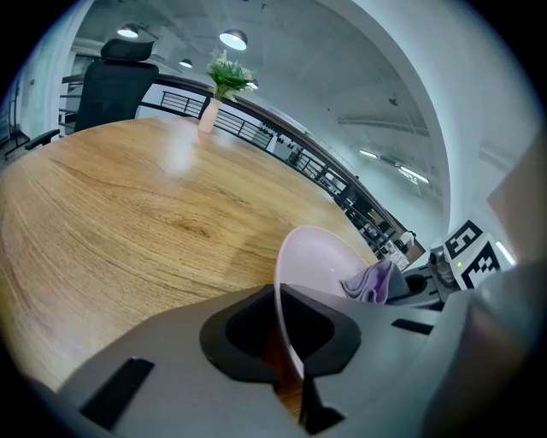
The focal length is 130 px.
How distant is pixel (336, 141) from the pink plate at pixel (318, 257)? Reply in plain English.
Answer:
They're about 6.236 m apart.
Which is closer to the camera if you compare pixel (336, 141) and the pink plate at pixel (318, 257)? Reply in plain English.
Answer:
The pink plate at pixel (318, 257) sits closer.
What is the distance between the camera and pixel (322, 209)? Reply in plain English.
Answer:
It's about 0.467 m away.
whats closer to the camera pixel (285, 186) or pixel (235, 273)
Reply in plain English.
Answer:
Pixel (235, 273).
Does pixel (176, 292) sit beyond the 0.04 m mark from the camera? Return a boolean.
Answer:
true
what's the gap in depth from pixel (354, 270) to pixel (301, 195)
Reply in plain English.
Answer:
0.229 m, approximately.
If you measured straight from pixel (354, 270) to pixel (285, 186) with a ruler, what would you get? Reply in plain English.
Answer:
approx 0.300 m
